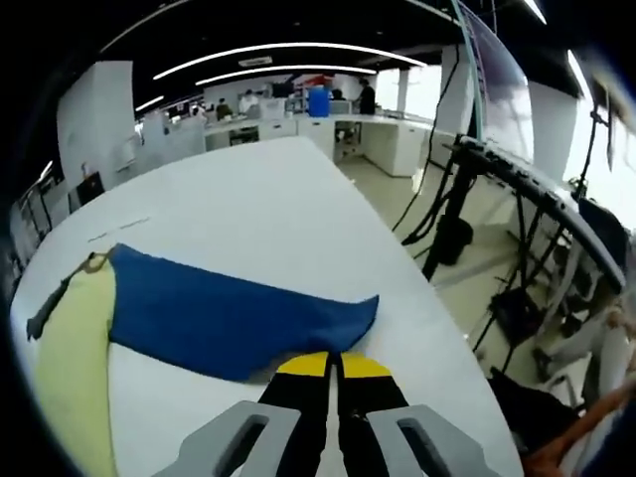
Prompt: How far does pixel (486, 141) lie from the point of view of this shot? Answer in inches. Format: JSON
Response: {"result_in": 7}

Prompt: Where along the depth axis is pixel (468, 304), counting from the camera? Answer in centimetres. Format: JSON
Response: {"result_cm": 115}

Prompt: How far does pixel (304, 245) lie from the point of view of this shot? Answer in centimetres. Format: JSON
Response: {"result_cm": 27}

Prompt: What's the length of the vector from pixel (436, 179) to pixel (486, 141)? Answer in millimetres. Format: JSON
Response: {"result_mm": 3211}

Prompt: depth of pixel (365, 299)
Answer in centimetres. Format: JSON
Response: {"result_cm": 21}

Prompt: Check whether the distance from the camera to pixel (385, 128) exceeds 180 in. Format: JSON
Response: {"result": false}

